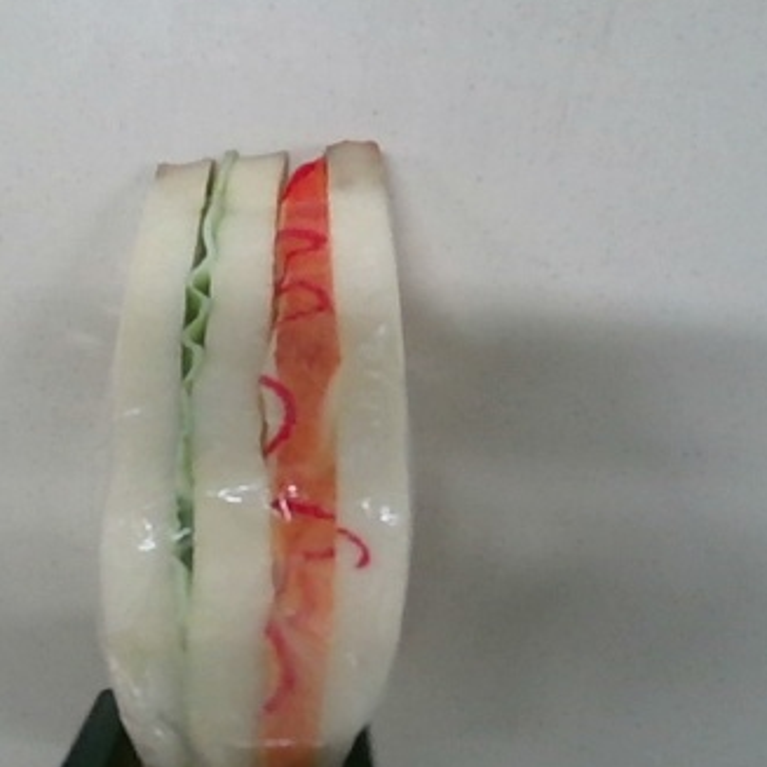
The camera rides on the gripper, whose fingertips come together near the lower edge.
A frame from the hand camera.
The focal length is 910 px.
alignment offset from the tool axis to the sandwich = 0.5 centimeters right and 4.8 centimeters up
